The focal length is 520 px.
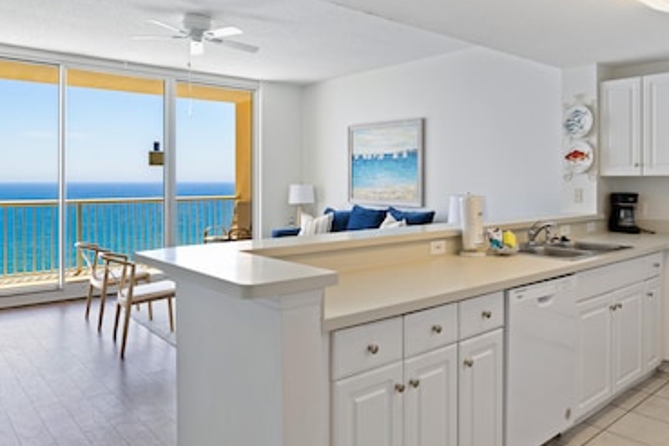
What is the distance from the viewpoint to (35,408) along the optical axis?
10.5 feet

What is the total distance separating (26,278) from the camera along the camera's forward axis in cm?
641

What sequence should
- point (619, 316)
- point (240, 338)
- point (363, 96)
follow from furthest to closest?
point (363, 96)
point (619, 316)
point (240, 338)

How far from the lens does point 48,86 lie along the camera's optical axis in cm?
584

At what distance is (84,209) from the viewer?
6271mm

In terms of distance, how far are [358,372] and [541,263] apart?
1.27 metres

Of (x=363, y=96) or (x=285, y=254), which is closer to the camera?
(x=285, y=254)

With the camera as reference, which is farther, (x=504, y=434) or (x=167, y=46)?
(x=167, y=46)

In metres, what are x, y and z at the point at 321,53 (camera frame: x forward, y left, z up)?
(5.45, 0.12, 1.80)

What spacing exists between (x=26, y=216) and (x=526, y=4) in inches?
228

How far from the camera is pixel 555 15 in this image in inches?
106

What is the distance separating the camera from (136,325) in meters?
4.91

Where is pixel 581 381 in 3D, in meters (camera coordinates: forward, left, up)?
(2.58, -1.24, -0.79)

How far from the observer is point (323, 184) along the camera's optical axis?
7.29m

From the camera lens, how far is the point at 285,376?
4.86 ft

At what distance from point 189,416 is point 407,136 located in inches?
175

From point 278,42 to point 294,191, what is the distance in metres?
2.52

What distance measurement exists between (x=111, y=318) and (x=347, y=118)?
140 inches

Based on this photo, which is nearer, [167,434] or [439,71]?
[167,434]

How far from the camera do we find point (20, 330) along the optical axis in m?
4.81

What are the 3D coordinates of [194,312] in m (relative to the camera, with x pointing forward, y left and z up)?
(1.93, 0.48, -0.31)

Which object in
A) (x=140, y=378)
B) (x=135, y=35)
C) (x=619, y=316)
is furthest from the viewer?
(x=135, y=35)

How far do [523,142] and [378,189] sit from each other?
2099mm
